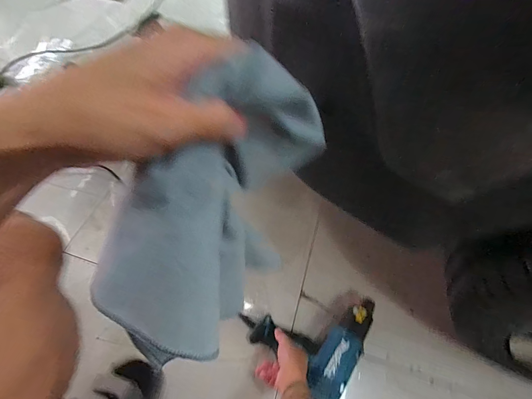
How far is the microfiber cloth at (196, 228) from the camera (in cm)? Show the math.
Edge pixels: (292, 75), (132, 339)
Physical size: about 20.8 cm
Size in the image = sqrt((292 - 132)^2 + (339 - 75)^2) = 309 px
Focal length: about 280 px
Distance = focal length * physical size / size in the image = 280 * 20.8 / 309 = 18.8 cm
